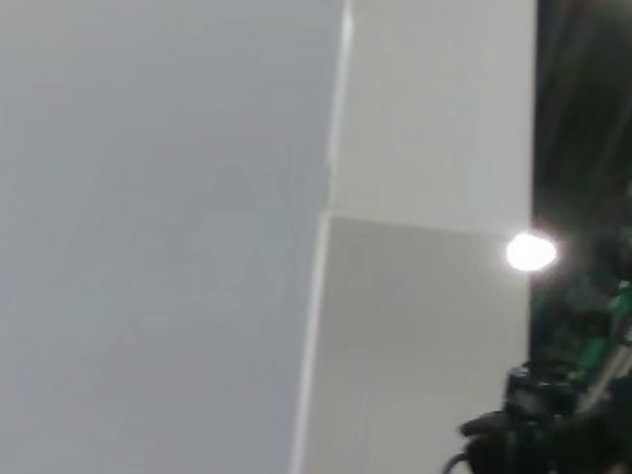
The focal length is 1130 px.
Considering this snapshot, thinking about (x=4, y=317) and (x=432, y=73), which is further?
(x=432, y=73)

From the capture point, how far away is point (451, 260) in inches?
81.42

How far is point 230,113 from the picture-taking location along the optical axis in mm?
956

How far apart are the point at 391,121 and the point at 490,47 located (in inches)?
10.67

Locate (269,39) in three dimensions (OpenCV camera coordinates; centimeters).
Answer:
(-4.1, -17.4, 99.6)

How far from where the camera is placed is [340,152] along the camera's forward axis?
2.187 m

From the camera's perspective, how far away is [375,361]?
6.460 ft

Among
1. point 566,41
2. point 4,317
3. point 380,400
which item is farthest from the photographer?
point 566,41

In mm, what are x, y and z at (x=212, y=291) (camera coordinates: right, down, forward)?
(-80, 43, 871)

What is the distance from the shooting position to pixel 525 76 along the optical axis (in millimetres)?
2278

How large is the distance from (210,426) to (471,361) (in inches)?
47.41

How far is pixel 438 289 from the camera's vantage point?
6.686 feet

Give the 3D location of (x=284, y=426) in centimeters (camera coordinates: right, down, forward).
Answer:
(-2.3, 13.8, 81.4)

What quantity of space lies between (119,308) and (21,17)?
1.035ft

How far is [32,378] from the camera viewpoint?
2.749ft

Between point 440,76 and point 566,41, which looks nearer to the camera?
point 440,76

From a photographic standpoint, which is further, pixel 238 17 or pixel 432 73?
pixel 432 73

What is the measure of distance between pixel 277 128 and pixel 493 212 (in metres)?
1.224

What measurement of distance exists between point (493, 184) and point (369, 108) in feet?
0.951

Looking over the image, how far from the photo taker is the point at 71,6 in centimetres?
101.9

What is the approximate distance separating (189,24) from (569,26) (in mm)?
2993

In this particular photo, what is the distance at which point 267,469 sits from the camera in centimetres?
79.9

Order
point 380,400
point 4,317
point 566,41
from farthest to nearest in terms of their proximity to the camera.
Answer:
point 566,41 → point 380,400 → point 4,317
